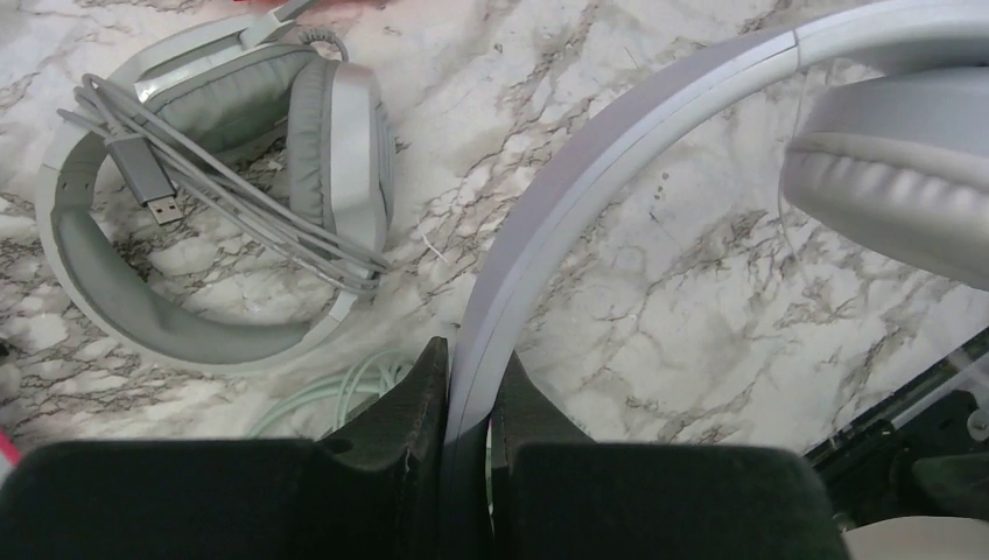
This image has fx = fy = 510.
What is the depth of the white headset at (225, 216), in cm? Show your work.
True size: about 18.3 cm
Endpoints: (172, 36), (270, 368)
Size in pixels = sqrt((270 - 172)^2 + (368 - 36)^2) = 346 px
Distance = focal length * true size / size in pixels = 510 * 18.3 / 346 = 27.0 cm
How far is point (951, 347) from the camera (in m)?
0.482
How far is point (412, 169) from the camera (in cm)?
36.6
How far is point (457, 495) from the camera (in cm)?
9.8
